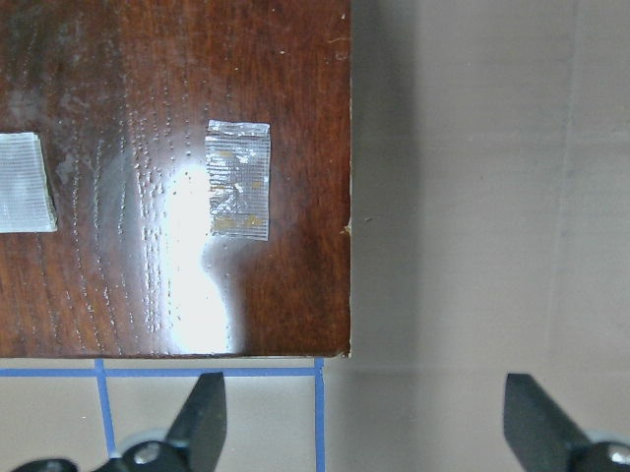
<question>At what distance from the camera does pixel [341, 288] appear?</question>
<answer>0.243 metres</answer>
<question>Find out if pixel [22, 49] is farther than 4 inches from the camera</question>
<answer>yes</answer>
